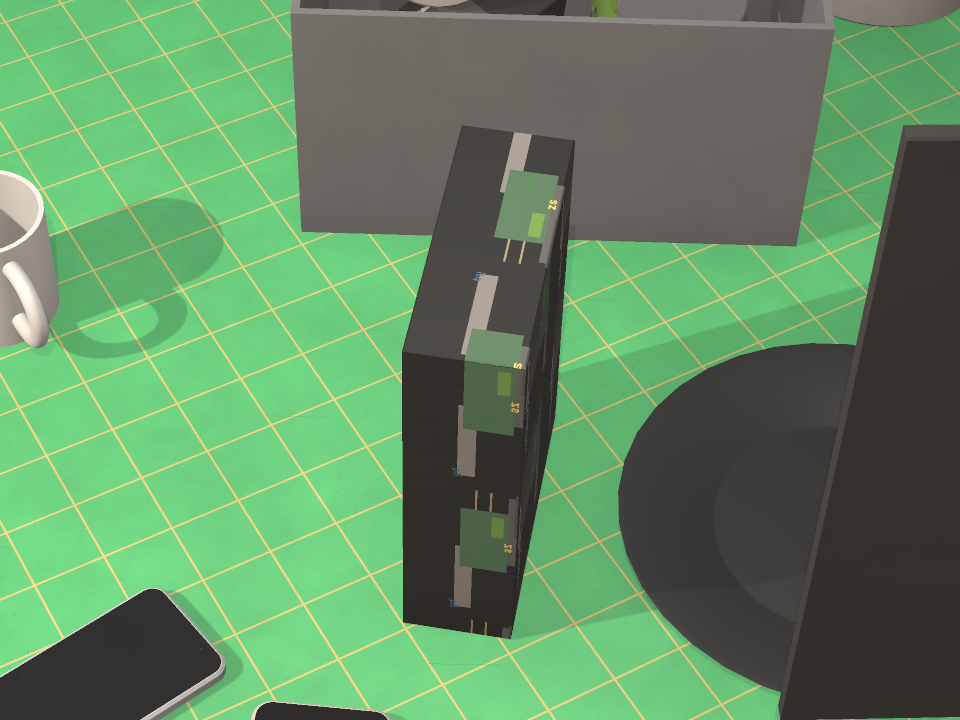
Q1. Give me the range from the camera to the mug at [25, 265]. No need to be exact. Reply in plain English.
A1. 1.3 metres or so.

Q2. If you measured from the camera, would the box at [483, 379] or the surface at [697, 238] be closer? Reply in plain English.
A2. the box at [483, 379]

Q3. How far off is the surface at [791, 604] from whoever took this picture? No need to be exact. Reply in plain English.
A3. 1.2 metres from the camera.

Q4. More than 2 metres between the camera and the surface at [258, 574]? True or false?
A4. False

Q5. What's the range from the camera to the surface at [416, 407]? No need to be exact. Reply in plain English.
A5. 1.1 metres or so.

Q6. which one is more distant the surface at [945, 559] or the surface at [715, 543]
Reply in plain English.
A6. The farther one is the surface at [715, 543].

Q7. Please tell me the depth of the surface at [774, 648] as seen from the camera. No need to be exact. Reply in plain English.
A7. Around 1.2 metres.

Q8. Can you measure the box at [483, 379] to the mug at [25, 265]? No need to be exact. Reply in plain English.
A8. The distance is about 0.4 metres.

